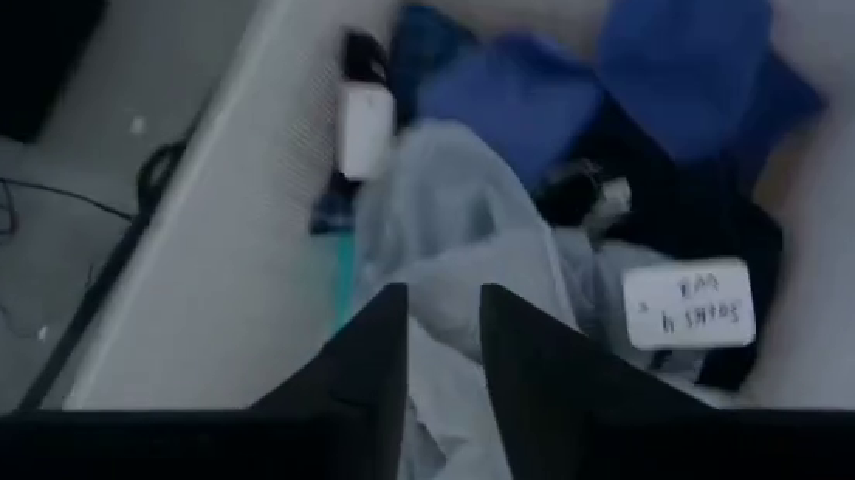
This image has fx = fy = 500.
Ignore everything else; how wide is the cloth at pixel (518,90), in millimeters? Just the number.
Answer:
77
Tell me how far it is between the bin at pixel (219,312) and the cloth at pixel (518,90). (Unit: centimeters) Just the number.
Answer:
23.5
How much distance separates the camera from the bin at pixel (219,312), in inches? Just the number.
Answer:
13.1
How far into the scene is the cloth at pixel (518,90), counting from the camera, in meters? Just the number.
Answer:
0.273
